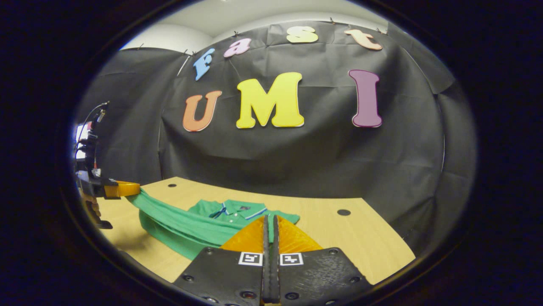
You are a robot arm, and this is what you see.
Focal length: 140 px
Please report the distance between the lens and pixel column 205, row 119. It's roughly 71.6 centimetres from the lens.
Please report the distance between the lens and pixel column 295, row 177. It's roughly 61.2 centimetres from the lens.
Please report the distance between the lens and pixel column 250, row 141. It's roughly 64.6 centimetres from the lens.
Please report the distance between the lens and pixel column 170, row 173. It's roughly 82.7 centimetres from the lens.
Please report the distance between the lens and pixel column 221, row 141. It's roughly 69.0 centimetres from the lens.
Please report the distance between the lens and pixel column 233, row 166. It's roughly 68.4 centimetres from the lens.
